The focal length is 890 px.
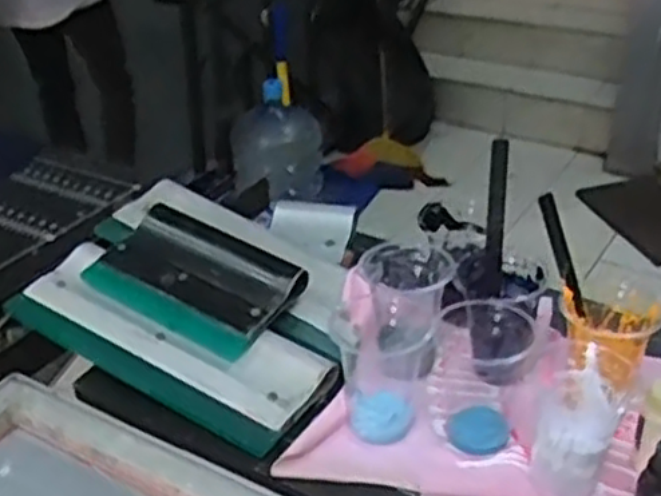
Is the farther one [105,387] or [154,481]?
[105,387]

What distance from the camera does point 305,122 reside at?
2.431 meters

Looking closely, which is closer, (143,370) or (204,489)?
(204,489)

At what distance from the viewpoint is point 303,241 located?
40.75 inches

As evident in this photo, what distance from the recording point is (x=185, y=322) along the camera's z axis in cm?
86.2

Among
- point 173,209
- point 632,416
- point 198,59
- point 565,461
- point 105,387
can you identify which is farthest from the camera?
point 198,59

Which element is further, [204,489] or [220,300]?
[220,300]

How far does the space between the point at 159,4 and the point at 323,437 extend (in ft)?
6.060

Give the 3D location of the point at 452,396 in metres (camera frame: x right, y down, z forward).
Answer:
(0.115, 0.139, 0.827)

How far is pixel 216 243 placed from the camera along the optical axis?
932mm

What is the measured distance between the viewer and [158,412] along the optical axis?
821 mm

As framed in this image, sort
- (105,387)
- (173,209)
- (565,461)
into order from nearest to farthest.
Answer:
(565,461) → (105,387) → (173,209)

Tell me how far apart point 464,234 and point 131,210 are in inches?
14.86

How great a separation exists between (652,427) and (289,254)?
0.416m

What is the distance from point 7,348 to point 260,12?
5.631ft

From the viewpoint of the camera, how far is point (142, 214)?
99.2 cm

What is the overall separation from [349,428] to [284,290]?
15.8 cm

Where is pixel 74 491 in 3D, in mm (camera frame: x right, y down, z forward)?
(-216, 206, 749)

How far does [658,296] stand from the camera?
253.7cm

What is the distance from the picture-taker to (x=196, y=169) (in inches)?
109.13

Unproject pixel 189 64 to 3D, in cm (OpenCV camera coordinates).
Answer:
(-39.9, -51.8, 253.8)

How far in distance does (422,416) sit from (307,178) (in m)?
1.767

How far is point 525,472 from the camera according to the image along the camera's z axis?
2.441 feet
